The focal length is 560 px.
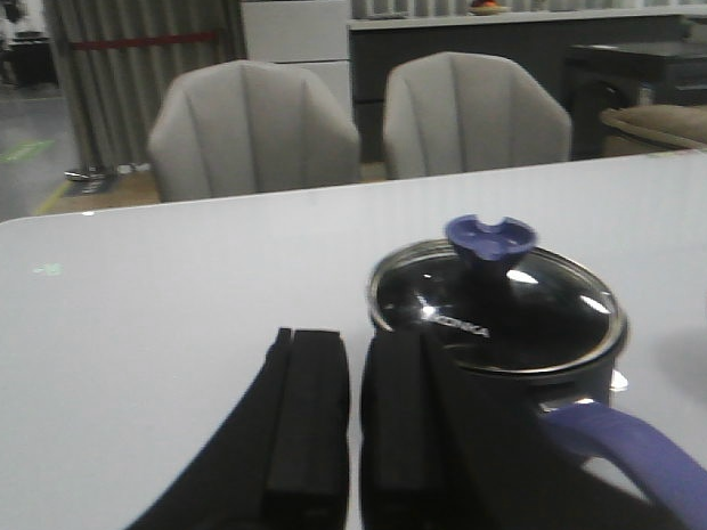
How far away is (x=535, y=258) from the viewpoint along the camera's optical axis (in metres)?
0.438

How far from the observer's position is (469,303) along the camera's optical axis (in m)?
0.358

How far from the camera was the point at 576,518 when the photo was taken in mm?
66

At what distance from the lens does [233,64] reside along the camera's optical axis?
4.444 feet

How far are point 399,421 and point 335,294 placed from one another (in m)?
0.504

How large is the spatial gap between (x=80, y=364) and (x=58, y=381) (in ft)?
0.081

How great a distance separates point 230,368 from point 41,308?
248 millimetres

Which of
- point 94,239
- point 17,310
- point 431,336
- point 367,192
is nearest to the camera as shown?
point 431,336

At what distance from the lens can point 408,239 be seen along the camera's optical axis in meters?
0.719

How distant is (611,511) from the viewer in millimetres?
68

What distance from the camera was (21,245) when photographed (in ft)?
2.412

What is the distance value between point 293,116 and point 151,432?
41.12 inches

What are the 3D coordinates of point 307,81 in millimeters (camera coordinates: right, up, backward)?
(-112, 444, -1336)

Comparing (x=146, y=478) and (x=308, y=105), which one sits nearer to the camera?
(x=146, y=478)

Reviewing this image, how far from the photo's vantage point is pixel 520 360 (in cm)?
32.4

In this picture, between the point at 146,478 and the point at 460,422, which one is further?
the point at 146,478

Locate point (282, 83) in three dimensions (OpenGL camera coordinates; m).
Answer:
(-0.173, 0.439, -1.338)

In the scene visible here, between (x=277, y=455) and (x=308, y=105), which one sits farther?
(x=308, y=105)

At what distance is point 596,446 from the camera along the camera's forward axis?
265mm

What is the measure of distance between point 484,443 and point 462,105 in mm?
1436

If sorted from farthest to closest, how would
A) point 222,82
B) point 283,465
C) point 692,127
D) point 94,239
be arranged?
point 692,127, point 222,82, point 94,239, point 283,465

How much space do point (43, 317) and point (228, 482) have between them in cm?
58.2

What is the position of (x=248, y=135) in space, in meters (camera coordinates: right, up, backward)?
(-0.259, 0.319, -1.362)
